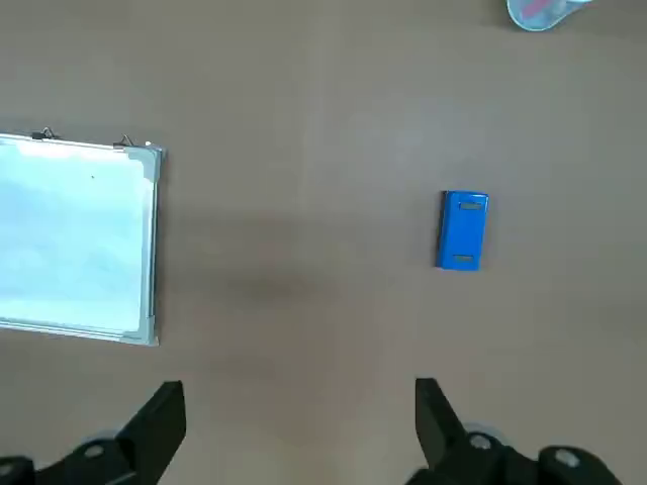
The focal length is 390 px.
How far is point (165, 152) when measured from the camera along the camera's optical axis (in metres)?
0.56

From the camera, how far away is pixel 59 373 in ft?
2.05

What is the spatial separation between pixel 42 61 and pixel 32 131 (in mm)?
101

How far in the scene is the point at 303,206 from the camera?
569mm

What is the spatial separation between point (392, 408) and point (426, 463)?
4.29 inches

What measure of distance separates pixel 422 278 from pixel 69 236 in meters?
0.53

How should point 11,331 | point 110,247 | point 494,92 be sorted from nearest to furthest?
point 494,92 → point 110,247 → point 11,331

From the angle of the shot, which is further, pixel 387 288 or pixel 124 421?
pixel 124 421

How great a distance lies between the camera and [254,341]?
0.60 meters

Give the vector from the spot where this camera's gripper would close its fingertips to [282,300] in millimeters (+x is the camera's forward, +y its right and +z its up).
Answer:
(436, -55, -31)

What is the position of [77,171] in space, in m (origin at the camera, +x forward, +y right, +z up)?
(0.561, -0.358, 0.106)

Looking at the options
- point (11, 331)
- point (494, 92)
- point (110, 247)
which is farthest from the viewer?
point (11, 331)

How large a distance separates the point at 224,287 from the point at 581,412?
1.910 feet

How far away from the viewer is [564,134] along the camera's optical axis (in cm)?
53.9

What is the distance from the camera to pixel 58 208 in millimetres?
572

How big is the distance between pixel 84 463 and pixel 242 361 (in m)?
0.54

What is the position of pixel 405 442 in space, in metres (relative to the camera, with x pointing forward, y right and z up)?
(0.619, 0.129, -0.315)

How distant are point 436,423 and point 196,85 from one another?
55.9 cm

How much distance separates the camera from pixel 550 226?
0.56 metres

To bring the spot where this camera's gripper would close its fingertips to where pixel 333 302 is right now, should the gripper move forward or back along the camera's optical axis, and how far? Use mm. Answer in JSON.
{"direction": "forward", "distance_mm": 433}

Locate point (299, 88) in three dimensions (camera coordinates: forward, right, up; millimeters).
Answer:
(544, -35, 217)

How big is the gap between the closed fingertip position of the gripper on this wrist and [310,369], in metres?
0.47

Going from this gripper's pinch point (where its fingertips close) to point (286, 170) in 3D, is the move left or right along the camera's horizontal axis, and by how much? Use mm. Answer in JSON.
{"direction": "left", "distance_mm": 46}

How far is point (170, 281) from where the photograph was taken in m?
0.59

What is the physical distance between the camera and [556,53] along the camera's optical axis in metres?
0.52

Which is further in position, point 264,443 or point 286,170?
point 264,443
